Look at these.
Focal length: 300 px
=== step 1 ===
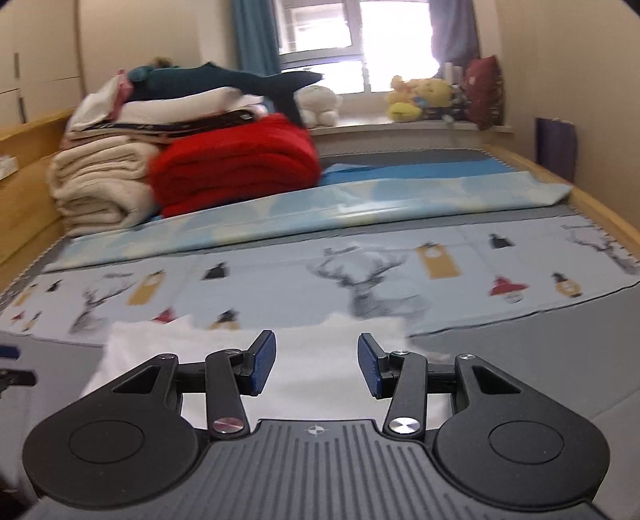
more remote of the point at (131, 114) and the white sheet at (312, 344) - The point at (131, 114)
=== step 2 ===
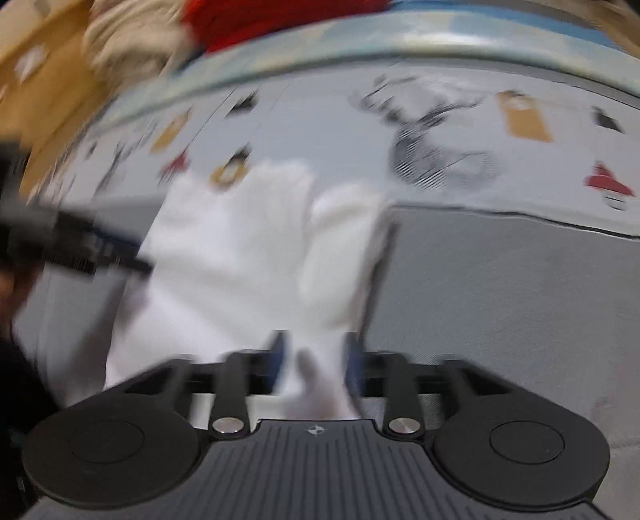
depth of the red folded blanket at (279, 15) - 23.4 inches
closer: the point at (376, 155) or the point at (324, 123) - The point at (376, 155)
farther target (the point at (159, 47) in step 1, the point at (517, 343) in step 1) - The point at (159, 47) in step 1
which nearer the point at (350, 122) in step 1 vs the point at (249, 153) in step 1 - The point at (249, 153) in step 1
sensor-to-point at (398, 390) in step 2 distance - 2.8 inches
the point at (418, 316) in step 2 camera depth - 8.3 inches
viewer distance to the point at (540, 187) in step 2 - 9.0 inches
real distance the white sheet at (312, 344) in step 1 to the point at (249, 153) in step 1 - 26.3 inches
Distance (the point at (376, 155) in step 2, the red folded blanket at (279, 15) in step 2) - 26.0 inches
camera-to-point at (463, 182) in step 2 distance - 10.1 inches
